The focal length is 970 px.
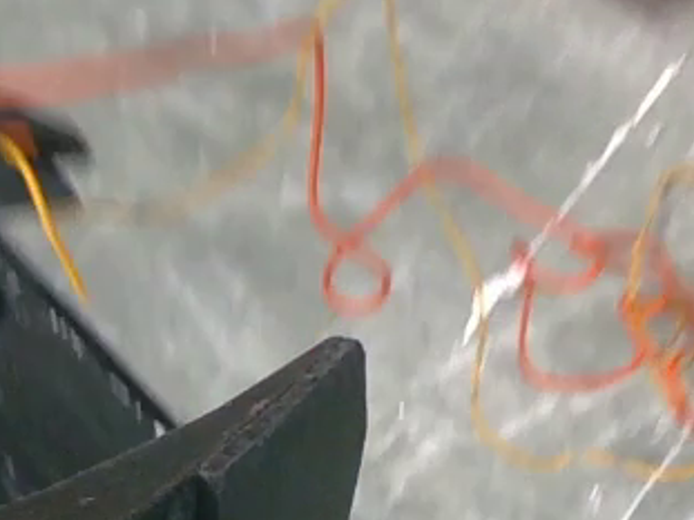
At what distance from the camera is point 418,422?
342 mm

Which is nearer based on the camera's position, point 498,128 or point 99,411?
point 498,128

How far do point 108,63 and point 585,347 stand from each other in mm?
222

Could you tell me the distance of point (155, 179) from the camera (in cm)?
39.9

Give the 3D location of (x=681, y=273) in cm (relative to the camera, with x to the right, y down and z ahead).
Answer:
(10.7, 0.4, 29.8)

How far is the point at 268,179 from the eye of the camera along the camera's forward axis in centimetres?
37.4

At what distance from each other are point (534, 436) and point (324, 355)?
200 mm

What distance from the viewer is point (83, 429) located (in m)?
0.409

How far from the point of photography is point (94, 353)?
41.0cm

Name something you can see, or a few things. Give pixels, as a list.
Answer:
- blurred cables [666,311]

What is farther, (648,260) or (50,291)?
(50,291)

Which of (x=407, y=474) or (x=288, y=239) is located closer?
(x=407, y=474)

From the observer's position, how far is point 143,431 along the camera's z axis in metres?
0.397

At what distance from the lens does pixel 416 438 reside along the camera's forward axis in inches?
13.50

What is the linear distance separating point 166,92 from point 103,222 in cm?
5.7

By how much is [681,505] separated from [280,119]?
0.652 ft

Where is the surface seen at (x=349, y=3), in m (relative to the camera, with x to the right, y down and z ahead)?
(0.002, -0.093, 0.359)

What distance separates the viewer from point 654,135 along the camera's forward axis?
303mm
